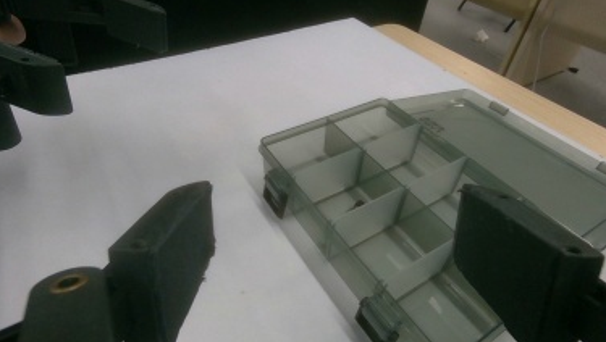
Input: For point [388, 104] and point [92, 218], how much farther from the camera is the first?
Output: 2.4 in
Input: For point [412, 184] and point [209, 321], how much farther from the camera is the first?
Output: 1.4 in
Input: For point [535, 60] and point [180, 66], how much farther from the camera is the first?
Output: 46.1 in
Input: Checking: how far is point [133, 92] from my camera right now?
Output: 15.7 in
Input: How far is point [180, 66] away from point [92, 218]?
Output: 9.7 in
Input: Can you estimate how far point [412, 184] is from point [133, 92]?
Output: 12.8 in
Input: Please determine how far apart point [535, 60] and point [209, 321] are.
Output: 74.8 in
